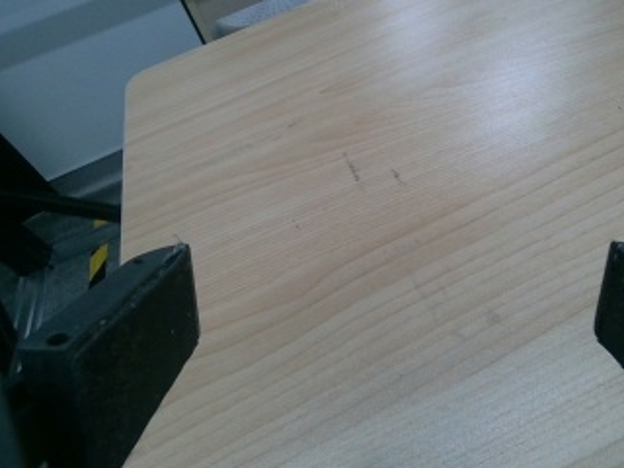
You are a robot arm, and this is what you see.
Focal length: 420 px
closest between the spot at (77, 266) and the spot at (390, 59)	the spot at (390, 59)
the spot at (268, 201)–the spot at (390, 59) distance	159 millimetres
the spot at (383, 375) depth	169 millimetres
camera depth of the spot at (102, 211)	1230 millimetres
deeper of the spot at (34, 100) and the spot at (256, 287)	the spot at (34, 100)
